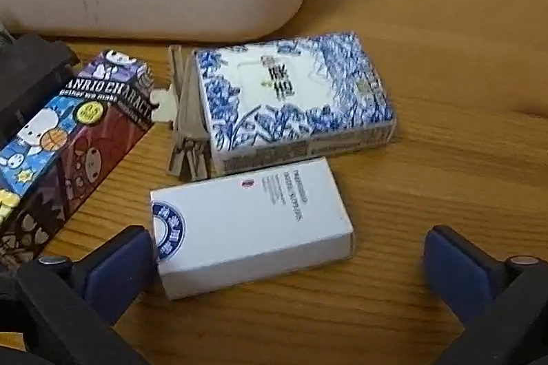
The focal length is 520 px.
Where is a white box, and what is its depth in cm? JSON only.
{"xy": [230, 230], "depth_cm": 15.0}
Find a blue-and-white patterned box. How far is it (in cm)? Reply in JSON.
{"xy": [307, 96], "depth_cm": 17.7}
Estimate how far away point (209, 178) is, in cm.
18.1
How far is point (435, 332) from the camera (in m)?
0.142
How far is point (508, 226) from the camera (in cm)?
16.6
